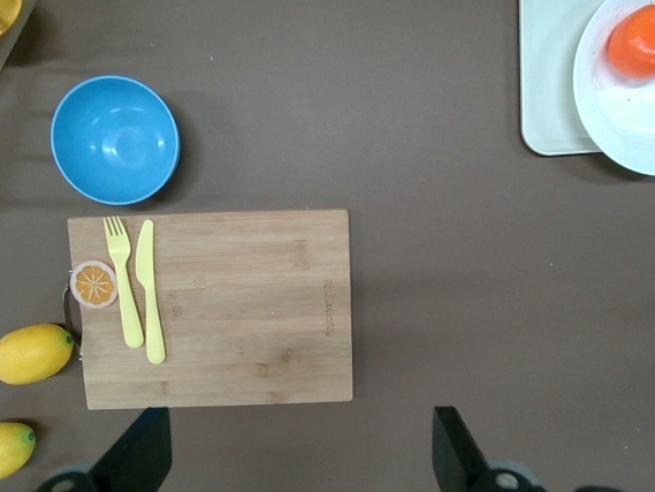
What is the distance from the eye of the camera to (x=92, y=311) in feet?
1.753

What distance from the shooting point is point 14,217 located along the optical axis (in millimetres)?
533

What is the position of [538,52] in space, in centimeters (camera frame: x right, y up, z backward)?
(24.9, 22.8, -52.2)

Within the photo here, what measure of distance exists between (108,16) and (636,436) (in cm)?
83.8

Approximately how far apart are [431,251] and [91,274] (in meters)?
0.408

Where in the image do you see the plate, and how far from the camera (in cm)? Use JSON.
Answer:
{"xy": [649, 128], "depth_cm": 53.4}

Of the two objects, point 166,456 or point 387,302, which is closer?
point 166,456

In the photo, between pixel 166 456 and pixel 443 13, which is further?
pixel 443 13

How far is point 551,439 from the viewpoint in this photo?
579 mm

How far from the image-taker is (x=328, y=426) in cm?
57.1

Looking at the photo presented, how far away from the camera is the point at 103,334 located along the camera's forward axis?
53.8 centimetres

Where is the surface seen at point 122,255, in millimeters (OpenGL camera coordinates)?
(-240, -11, -523)

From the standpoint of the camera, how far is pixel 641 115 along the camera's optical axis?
533 millimetres

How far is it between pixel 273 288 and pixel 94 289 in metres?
0.211

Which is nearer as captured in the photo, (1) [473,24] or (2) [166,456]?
(2) [166,456]

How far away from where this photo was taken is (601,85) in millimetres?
529

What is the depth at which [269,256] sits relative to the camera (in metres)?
0.531

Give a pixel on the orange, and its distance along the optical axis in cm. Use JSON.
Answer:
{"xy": [650, 39], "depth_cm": 47.8}

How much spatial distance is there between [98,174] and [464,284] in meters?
0.451
